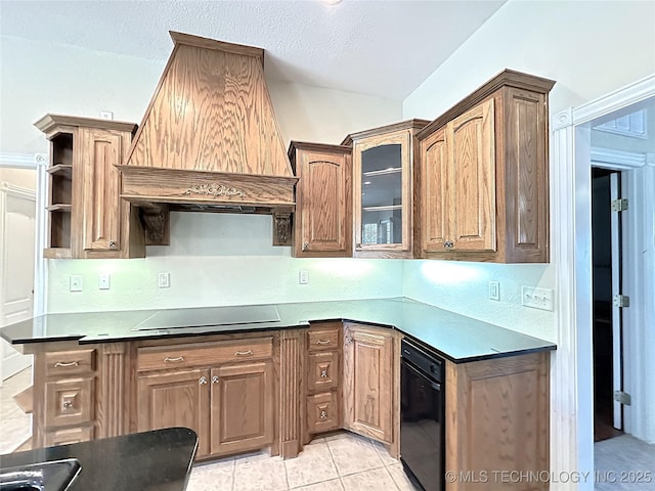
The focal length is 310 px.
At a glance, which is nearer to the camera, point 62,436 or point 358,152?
point 62,436

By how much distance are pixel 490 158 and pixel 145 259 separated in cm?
255

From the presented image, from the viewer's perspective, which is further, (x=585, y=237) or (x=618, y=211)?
(x=618, y=211)

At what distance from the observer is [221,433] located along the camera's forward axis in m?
2.02

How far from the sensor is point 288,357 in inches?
83.7

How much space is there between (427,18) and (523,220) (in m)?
1.50

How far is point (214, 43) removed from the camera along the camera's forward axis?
224 cm

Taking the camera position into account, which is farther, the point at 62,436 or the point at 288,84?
the point at 288,84

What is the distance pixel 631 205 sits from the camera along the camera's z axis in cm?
235

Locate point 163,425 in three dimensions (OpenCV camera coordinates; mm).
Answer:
(-1035, 1131, 1928)

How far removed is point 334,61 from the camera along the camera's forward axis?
8.25 feet

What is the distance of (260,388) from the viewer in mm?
2094

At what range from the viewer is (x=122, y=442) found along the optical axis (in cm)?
86

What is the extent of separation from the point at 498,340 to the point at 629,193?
5.74 ft

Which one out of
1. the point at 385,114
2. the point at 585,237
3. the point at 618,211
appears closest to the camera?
the point at 585,237

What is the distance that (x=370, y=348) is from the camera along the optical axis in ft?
7.33

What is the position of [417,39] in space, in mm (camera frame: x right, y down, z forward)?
(661, -1522, 2260)

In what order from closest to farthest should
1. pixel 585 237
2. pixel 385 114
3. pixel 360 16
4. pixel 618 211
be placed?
pixel 585 237 < pixel 360 16 < pixel 618 211 < pixel 385 114

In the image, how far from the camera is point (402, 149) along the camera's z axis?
2.38m

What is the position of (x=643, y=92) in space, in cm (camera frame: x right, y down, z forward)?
(134, -65, 130)

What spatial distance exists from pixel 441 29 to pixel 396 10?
16.1 inches

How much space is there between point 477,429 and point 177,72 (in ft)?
9.48

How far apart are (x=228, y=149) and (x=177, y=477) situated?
1908mm
